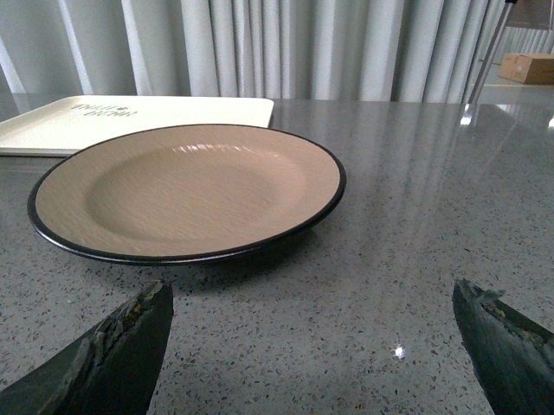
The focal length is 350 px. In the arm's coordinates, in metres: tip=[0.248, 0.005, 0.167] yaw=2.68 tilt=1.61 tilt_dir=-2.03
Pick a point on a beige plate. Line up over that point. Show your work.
Beige plate: at (187, 187)
Spot straight below the gripper: below the picture
Offset right in the picture ≈ -0.089 m
Offset up in the picture ≈ 0.197 m
Picture right, in the arm's axes = (cos(yaw), sin(yaw)) = (cos(2.68), sin(2.68)) = (-0.895, 0.445)
Picture up, in the arm's axes = (-sin(yaw), cos(yaw)) = (-0.445, -0.895)
Move = offset right × picture right + offset up × picture up = -0.089 × (-0.895, 0.445) + 0.197 × (-0.445, -0.895) = (-0.008, -0.216) m
New position = tip + move = (0.248, 0.005) + (-0.008, -0.216) = (0.240, -0.211) m
Length of the move = √((-0.008)² + (-0.216)²) = 0.216 m
Already lined up (within 0.02 m)? 0.216 ≥ 0.02, so no
